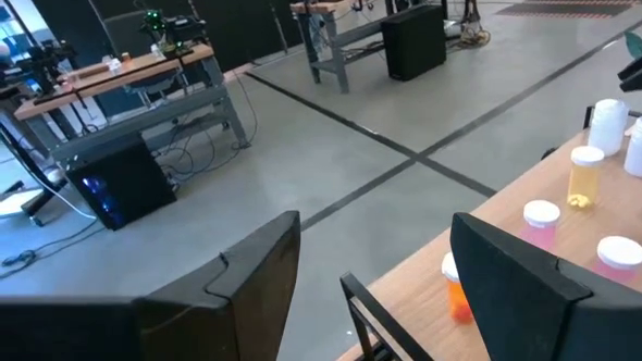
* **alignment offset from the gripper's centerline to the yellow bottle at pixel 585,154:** 217mm right / 48mm down
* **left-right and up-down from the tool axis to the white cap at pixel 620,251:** 176mm right / 81mm down
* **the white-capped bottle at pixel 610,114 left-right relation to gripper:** right
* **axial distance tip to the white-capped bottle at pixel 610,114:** 294mm
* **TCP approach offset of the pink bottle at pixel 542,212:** 161mm
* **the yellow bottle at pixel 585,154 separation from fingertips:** 317mm
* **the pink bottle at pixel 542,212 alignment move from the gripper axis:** 146mm right / 77mm down
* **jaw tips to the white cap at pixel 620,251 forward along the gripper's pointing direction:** 111mm
